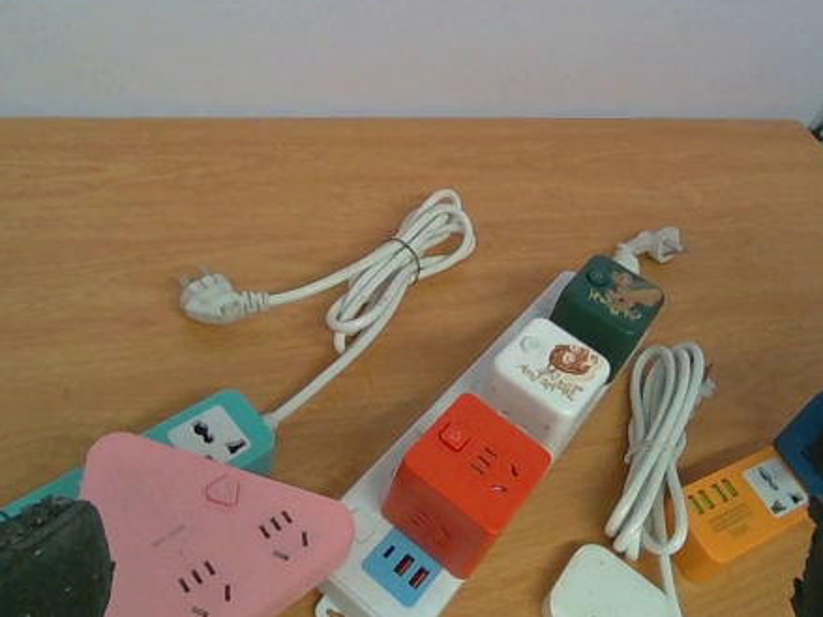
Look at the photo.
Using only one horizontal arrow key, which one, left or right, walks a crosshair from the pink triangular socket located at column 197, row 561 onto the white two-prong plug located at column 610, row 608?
right
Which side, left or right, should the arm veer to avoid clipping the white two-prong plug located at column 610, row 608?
left
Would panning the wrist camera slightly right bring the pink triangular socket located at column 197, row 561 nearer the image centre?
no
